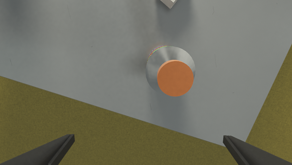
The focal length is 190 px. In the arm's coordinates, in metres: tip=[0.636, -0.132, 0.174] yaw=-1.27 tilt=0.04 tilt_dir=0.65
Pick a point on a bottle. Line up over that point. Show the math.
Bottle: pixel (170, 71)
Spot straight below the gripper: (150, 81)
Offset right in the picture ≈ 0.018 m
Offset up in the picture ≈ 0.036 m
Picture right, in the arm's axes = (cos(yaw), sin(yaw)) = (cos(-1.27), sin(-1.27)) = (0.296, -0.955)
Picture up, in the arm's axes = (-sin(yaw), cos(yaw)) = (0.955, 0.296)
Move = offset right * picture right + offset up * picture up = 0.018 * (0.296, -0.955) + 0.036 * (0.955, 0.296) = (0.040, -0.007) m
Target = tip + move = (0.636, -0.132) + (0.040, -0.007) = (0.676, -0.139) m
Length of the move = sqrt(0.040^2 + (-0.007)^2) = 0.041 m
Lined up before moving (within 0.02 m)? 0.041 >= 0.02, so no
